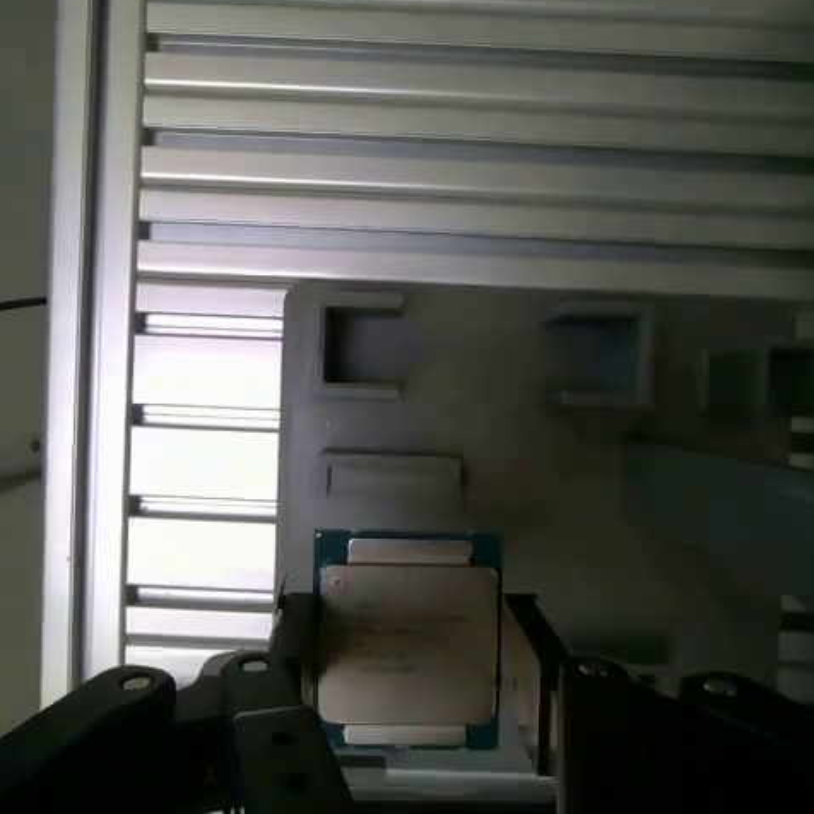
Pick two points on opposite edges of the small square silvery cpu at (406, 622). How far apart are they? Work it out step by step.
Physical size ~ 5.0 cm
Opposite edges: (404, 745), (408, 533)
Apparent size = sqrt((408 - 404)**2 + (745 - 533)**2) = 212 px
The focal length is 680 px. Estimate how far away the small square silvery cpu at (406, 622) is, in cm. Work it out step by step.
Depth = focal length * physical size / apparent size = 680 * 5.0 / 212 = 16.0 cm
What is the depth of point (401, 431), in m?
0.286
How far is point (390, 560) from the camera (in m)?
0.161
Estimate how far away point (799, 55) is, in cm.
28.6
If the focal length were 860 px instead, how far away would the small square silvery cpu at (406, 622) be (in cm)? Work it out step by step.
Depth = focal length * physical size / apparent size = 860 * 5.0 / 212 = 20.3 cm
